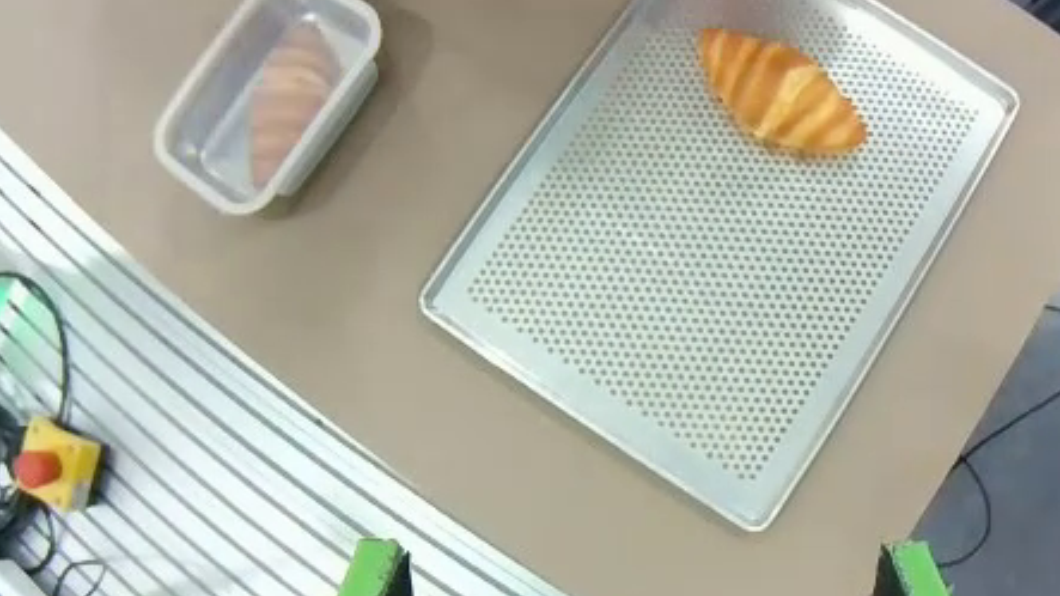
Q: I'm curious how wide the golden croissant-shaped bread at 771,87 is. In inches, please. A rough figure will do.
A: 3 inches
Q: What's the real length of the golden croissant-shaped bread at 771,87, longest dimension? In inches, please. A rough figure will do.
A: 5 inches
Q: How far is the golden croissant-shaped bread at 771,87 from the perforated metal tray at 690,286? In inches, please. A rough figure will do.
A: 6 inches
